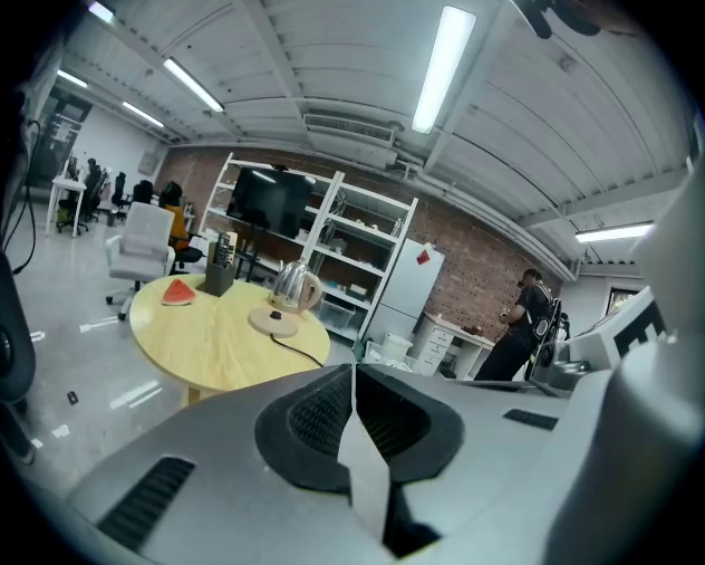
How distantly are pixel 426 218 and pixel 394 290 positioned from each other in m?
1.407

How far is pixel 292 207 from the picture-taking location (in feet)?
5.539

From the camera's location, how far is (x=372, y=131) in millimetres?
1693

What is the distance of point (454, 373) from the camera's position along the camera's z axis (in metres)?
2.219

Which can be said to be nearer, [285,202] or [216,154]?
[285,202]

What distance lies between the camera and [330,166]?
8.267 feet

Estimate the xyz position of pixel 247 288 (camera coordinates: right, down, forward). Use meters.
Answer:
(-0.445, 0.026, 0.643)

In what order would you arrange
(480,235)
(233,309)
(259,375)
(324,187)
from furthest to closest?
(480,235) > (324,187) > (233,309) > (259,375)

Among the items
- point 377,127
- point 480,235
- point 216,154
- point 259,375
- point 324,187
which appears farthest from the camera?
point 216,154

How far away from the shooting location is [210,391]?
195mm

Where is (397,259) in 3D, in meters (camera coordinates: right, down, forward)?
(0.531, -0.270, 1.931)

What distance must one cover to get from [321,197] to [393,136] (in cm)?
138.0

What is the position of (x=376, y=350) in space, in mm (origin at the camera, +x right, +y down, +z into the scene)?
(260, 734, 1743)

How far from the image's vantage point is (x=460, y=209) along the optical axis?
7.890 feet

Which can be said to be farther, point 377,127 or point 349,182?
point 349,182

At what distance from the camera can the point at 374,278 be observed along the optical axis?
8.263ft

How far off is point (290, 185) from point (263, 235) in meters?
0.686

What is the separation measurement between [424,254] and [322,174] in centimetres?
210.5

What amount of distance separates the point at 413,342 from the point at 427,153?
2.836 m

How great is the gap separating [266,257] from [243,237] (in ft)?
1.414

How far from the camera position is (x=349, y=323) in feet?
7.359

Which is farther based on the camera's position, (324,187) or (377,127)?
(324,187)

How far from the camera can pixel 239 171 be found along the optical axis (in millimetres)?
2211
